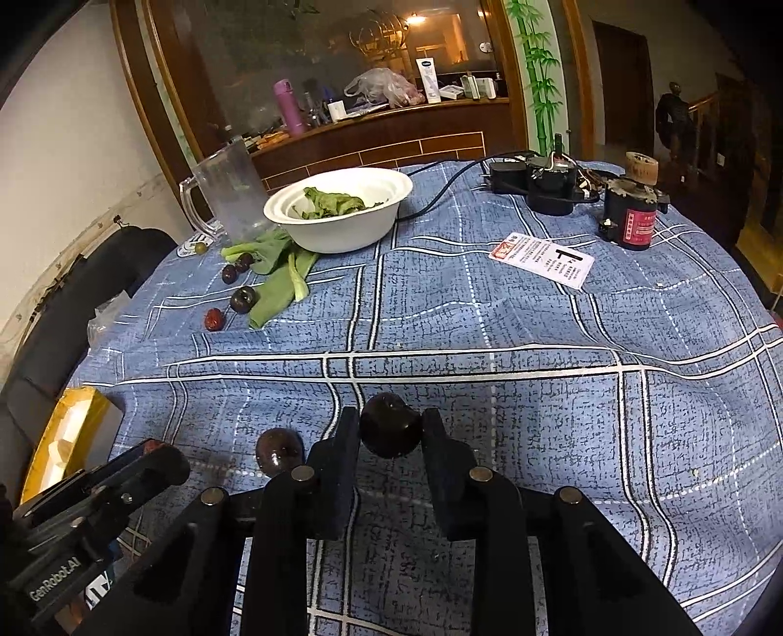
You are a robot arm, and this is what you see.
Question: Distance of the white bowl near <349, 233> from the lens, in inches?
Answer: 10.0in

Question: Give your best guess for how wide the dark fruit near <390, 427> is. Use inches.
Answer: 1.0in

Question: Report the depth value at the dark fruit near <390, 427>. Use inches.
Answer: 4.5in

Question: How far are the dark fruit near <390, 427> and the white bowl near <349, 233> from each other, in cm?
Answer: 19.1cm

